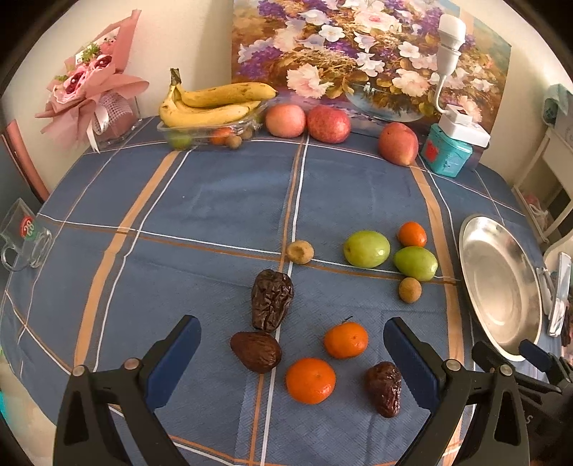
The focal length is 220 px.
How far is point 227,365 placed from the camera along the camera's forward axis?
6.70 inches

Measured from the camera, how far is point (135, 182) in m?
0.288

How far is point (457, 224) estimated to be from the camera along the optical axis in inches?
10.42

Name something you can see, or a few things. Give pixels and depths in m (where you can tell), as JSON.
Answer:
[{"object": "blue checked tablecloth", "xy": [222, 201], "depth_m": 0.267}, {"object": "clear tray", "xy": [203, 132]}, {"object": "teal box", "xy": [444, 154], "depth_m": 0.302}, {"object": "glass mug", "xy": [22, 237]}, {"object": "pink bouquet", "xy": [90, 90]}]

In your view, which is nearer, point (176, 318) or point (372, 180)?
point (176, 318)

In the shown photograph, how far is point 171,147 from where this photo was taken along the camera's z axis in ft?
1.101

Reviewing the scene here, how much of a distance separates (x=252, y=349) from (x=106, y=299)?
0.189 metres

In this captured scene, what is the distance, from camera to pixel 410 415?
0.143 m

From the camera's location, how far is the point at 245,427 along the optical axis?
140 mm

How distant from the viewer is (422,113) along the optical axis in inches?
12.53

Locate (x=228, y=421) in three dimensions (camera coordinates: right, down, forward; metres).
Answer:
(-0.052, 0.145, 0.142)

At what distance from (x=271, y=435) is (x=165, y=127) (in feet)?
1.444

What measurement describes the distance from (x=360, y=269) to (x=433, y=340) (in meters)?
0.117

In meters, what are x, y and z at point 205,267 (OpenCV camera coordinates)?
(-0.089, 0.017, 0.218)

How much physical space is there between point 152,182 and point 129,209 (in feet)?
0.188

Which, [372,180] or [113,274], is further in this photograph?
[372,180]

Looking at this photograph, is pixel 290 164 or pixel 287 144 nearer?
pixel 290 164

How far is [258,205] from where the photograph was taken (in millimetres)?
265
